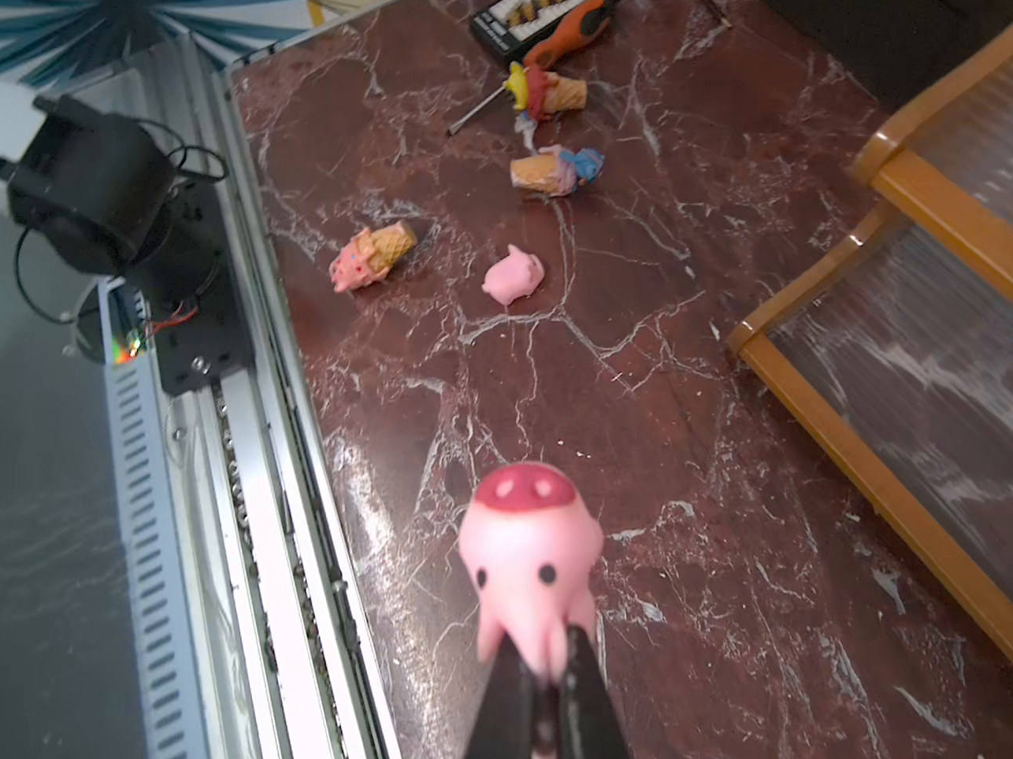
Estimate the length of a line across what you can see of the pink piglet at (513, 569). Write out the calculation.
Physical size: about 2.1 cm
Edges: (463, 564), (590, 577)
Size in pixels = sqrt((590 - 463)^2 + (577 - 564)^2) = 128 px
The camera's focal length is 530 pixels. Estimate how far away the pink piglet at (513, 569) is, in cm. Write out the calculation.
Depth = focal length * physical size / size in pixels = 530 * 2.1 / 128 = 8.7 cm
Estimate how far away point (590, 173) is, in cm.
42.8
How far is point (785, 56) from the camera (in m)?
0.484
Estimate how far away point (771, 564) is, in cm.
33.2
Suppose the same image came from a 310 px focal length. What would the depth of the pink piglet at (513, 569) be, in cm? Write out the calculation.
Depth = focal length * physical size / size in pixels = 310 * 2.1 / 128 = 5.1 cm
